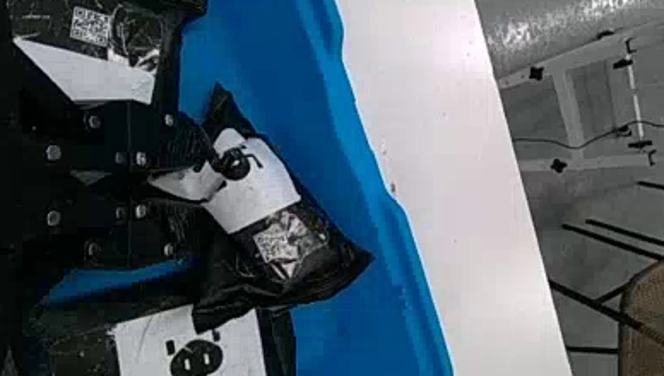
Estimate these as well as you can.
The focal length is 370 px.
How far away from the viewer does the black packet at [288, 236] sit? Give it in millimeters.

173 mm

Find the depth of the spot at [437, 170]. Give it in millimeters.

297 mm

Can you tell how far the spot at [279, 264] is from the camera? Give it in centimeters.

17.1 cm

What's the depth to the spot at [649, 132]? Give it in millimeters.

1917 mm

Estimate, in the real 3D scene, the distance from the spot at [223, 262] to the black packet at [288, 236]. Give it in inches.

1.3 in

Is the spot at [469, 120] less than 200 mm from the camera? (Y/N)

N

